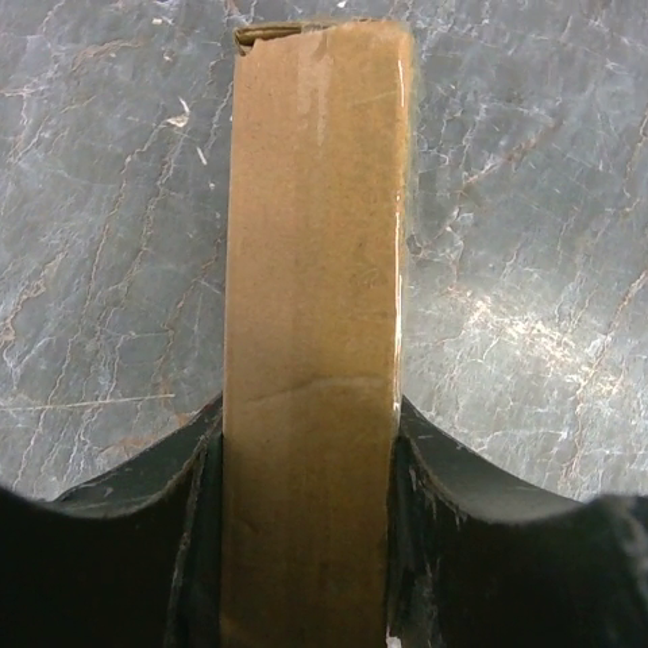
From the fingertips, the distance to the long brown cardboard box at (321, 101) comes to 81mm.
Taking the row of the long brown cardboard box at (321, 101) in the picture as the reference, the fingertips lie below it.
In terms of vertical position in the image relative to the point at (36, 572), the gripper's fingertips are further up.
